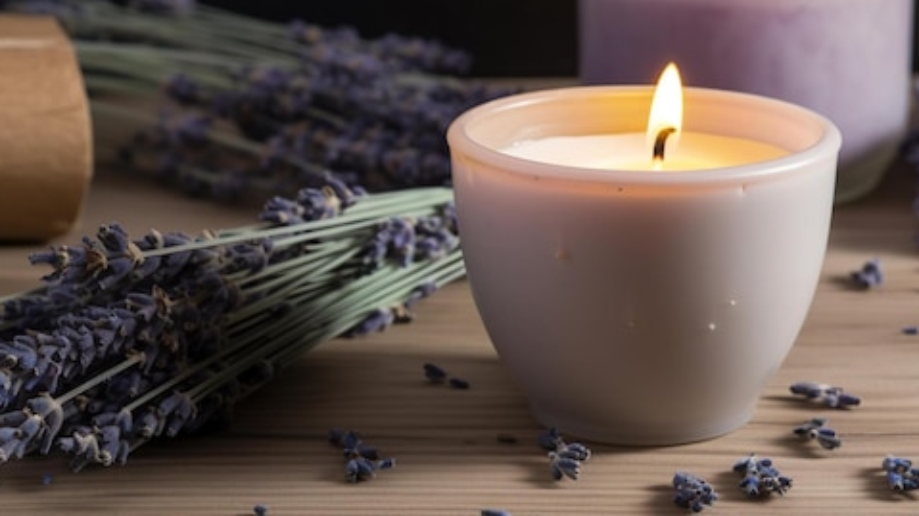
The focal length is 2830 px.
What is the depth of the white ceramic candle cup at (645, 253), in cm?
61.2
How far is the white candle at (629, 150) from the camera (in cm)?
65.0
